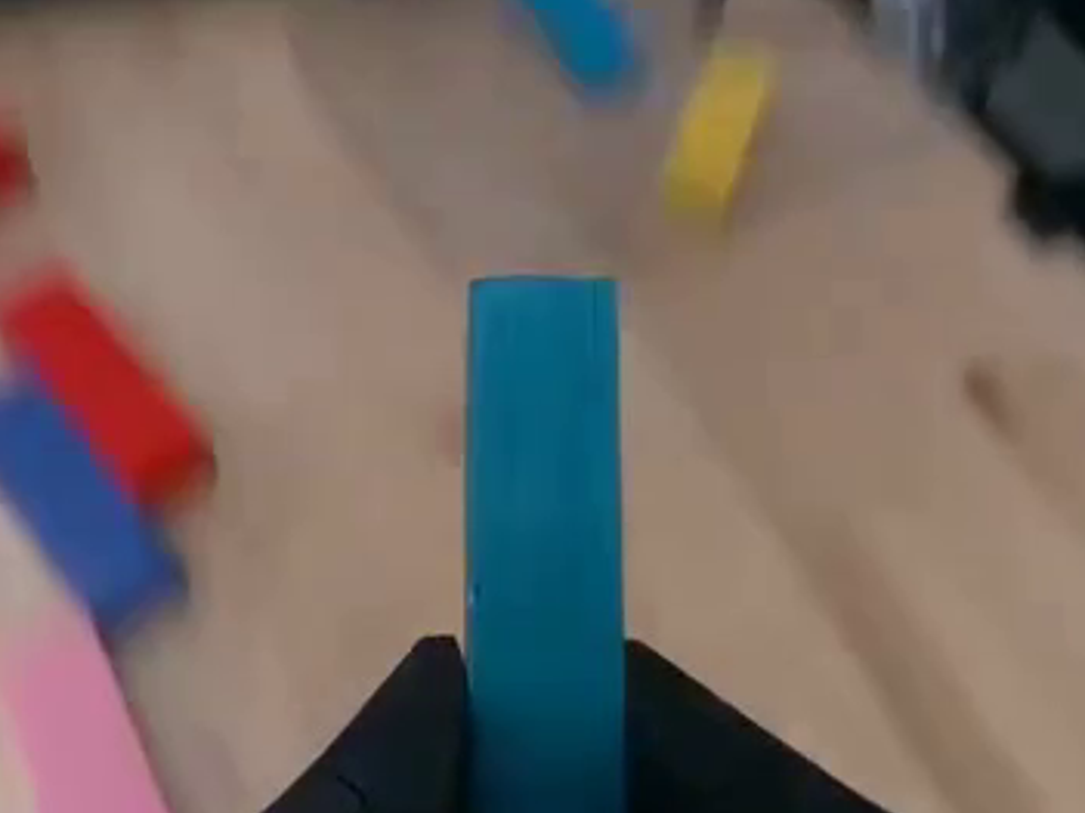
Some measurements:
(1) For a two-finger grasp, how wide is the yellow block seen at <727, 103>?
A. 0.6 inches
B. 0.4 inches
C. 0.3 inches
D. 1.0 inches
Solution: D
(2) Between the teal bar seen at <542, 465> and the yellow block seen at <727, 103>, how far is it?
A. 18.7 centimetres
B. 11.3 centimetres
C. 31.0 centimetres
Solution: C
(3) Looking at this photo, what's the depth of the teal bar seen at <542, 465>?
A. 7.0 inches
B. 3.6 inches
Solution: B
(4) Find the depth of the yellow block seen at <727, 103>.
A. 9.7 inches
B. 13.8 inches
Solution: B
